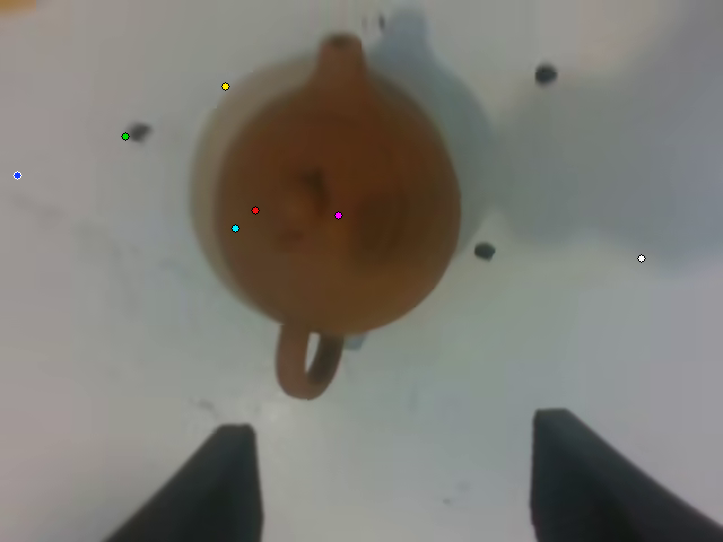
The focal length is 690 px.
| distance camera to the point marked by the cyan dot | 8.9 inches |
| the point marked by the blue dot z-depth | 11.9 inches |
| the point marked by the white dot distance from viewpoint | 10.7 inches |
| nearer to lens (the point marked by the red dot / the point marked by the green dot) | the point marked by the red dot |
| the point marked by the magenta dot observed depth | 8.4 inches |
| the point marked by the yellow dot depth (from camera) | 11.2 inches |
